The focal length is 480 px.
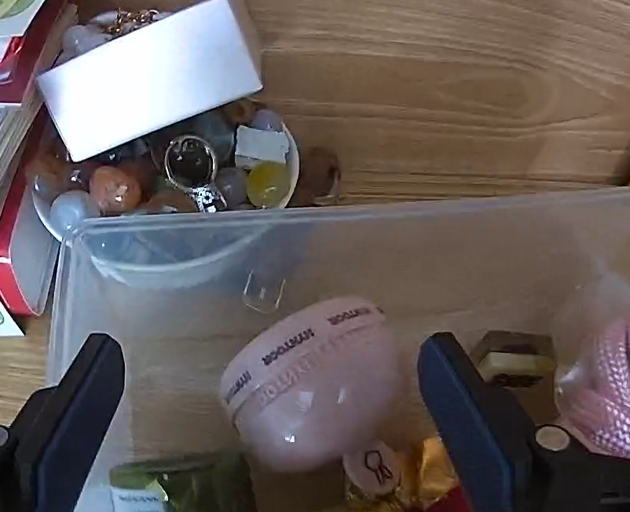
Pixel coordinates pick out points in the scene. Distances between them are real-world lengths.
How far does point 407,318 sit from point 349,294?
0.04m

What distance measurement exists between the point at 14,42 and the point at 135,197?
0.236 feet

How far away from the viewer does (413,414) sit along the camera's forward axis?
6.31 inches

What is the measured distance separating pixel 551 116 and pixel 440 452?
214mm

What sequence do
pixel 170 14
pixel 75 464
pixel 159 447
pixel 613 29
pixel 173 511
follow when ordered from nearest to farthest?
pixel 75 464, pixel 173 511, pixel 170 14, pixel 159 447, pixel 613 29

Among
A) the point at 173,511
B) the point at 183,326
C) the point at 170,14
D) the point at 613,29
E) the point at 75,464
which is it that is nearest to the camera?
the point at 75,464

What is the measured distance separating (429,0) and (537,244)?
122 millimetres

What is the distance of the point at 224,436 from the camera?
0.568 ft

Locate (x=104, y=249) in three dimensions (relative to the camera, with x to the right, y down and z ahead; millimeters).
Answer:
(-66, -1, 143)

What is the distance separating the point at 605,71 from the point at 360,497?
266 millimetres

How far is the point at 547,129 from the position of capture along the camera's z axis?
0.891 feet

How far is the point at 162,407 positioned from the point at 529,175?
262mm

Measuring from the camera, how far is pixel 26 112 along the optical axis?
133 millimetres

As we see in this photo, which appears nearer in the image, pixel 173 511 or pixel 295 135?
pixel 173 511

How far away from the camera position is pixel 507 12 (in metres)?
0.21

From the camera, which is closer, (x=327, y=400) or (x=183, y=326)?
(x=327, y=400)

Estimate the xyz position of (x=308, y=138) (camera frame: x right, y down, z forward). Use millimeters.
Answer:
(-3, -62, 253)

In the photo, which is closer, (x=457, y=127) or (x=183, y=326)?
(x=183, y=326)

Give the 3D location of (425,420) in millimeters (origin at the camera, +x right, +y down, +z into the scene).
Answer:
(40, 58, 161)

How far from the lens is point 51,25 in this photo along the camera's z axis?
0.13 metres

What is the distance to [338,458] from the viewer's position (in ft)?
0.45

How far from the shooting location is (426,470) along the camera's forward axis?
147 mm

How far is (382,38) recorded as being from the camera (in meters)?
0.21
